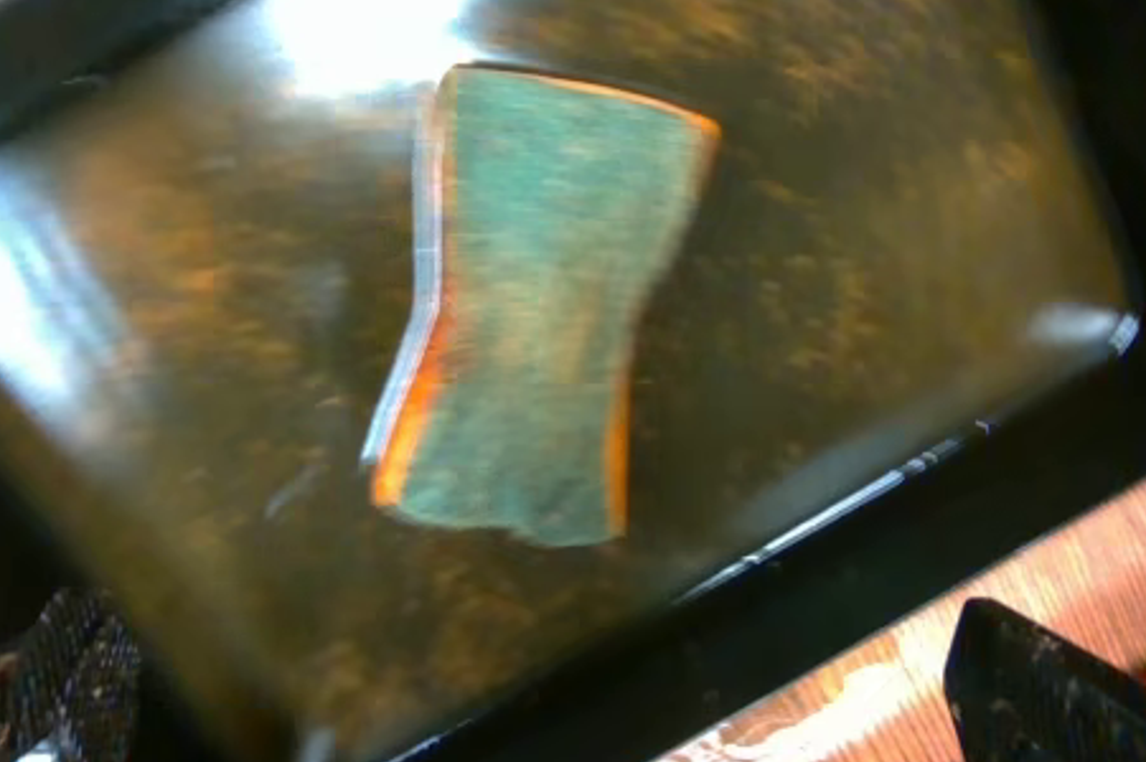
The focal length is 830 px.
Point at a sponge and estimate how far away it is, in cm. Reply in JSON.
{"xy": [557, 161], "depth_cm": 18.4}
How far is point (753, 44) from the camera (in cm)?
18.3
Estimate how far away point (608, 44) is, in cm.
18.0
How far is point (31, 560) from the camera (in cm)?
18.7
